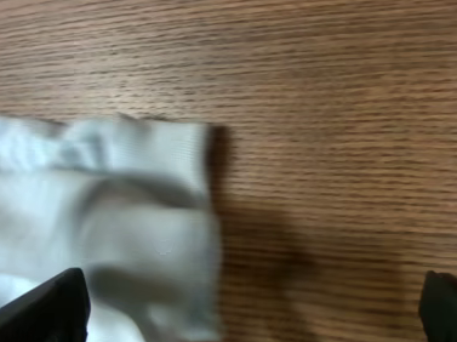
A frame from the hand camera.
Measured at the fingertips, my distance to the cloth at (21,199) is 11.1 centimeters.
